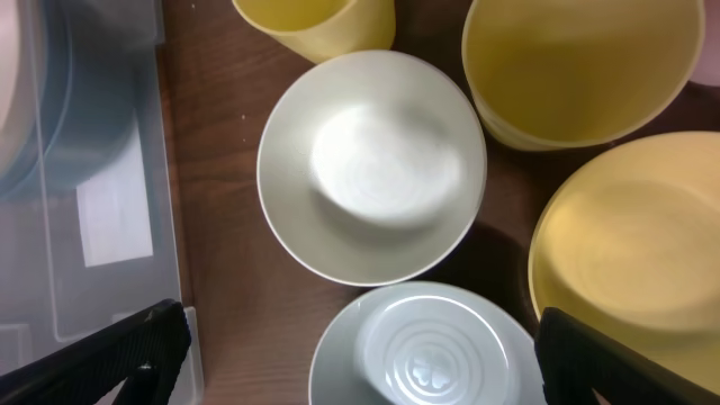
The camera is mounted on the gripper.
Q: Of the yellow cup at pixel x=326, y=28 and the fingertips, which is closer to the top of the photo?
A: the yellow cup at pixel x=326, y=28
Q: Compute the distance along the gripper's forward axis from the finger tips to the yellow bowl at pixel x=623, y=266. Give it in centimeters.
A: 8.7 centimeters
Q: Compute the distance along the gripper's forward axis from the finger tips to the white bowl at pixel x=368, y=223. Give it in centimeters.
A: 13.1 centimeters
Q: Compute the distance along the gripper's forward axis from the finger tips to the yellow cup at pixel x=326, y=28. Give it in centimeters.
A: 10.2 centimeters
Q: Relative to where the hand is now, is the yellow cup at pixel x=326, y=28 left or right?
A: left
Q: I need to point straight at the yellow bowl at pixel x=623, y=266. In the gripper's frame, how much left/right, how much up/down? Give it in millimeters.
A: right: 139 millimeters, down: 38 millimeters
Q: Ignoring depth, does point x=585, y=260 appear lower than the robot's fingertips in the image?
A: no
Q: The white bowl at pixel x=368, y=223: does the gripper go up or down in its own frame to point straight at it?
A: down
